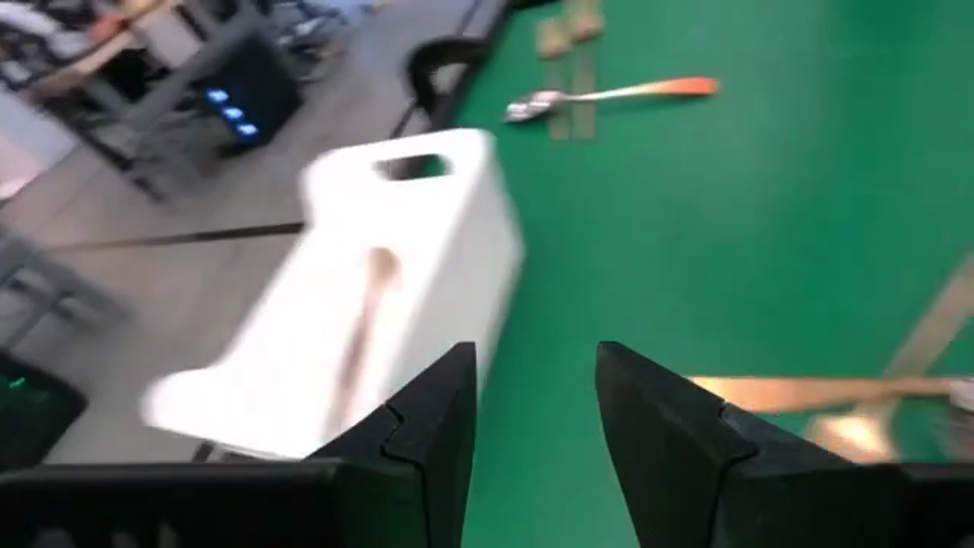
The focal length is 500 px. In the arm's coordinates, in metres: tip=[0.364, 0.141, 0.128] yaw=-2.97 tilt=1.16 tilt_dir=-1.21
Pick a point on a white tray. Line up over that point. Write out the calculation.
White tray: at (358, 297)
Spot straight below the gripper: (647, 538)
Gap right in the image ≈ -0.159 m
Gap up in the image ≈ 0.167 m
Image right, in the arm's axes = (cos(yaw), sin(yaw)) = (cos(-2.97), sin(-2.97)) = (-0.985, -0.171)
Image up, in the arm's axes = (-sin(yaw), cos(yaw)) = (0.171, -0.985)
Move = gap right × image right + gap up × image up = -0.159 × (-0.985, -0.171) + 0.167 × (0.171, -0.985) = (0.185, -0.137) m
Target = tip + move = (0.364, 0.141) + (0.185, -0.137) = (0.549, 0.004) m
Length of the move = √(0.185² + (-0.137)²) = 0.230 m
Already lined up (within 0.02 m)? 0.230 ≥ 0.02, so no
